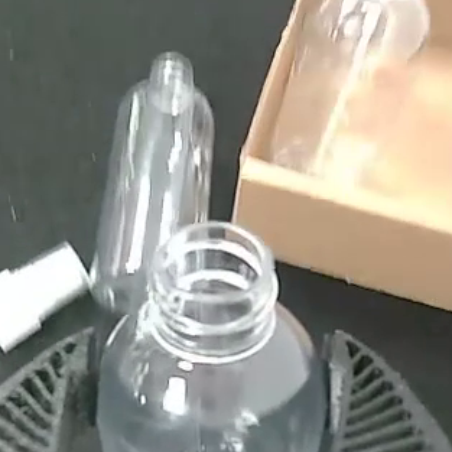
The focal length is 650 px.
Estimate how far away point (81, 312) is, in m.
0.26
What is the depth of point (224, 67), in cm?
33.2
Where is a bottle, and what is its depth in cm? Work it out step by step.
Position in the image: (360, 38)
Edge pixels: (303, 24), (408, 59)
Apparent span = sqrt((408 - 303)^2 + (59 - 24)^2) = 111 px
Real span: about 3.9 cm
Distance from the camera = focal length * real span / apparent span = 650 * 3.9 / 111 = 22.8 cm
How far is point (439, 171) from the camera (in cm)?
30.2
